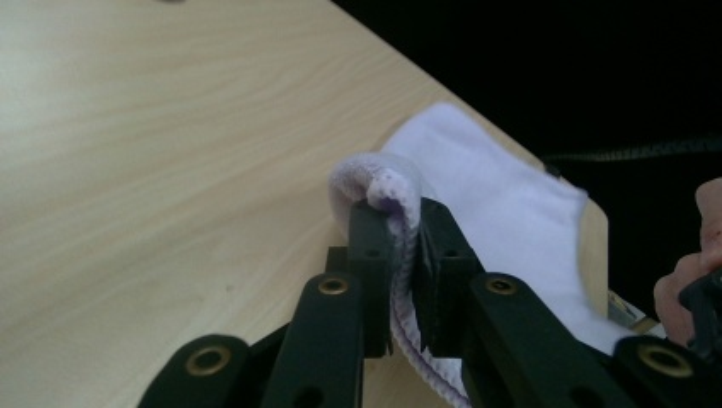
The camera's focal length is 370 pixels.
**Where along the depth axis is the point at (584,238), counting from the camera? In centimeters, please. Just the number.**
39.8

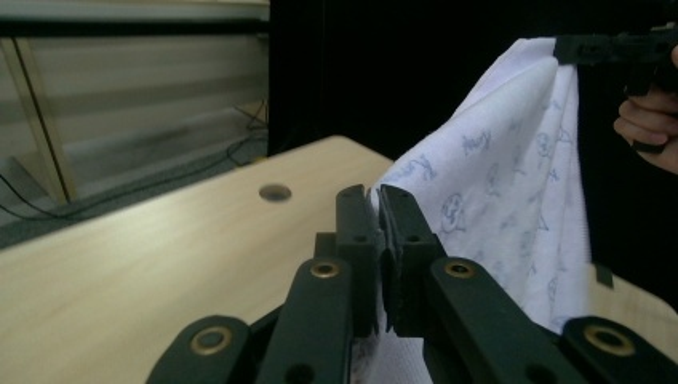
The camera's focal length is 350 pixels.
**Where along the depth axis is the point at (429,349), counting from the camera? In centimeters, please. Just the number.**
7.2

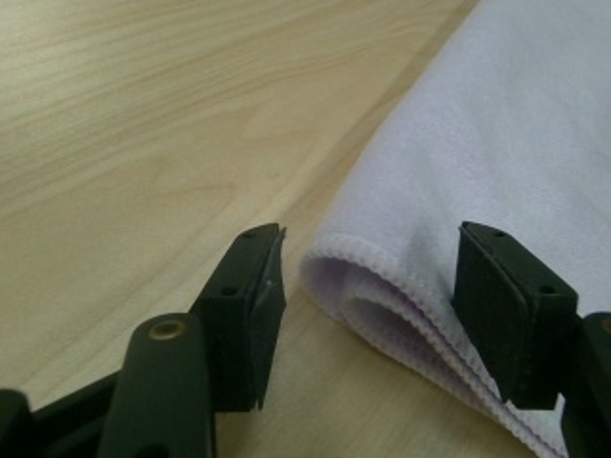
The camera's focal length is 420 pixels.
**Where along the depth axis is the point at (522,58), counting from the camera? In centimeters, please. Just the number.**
19.7

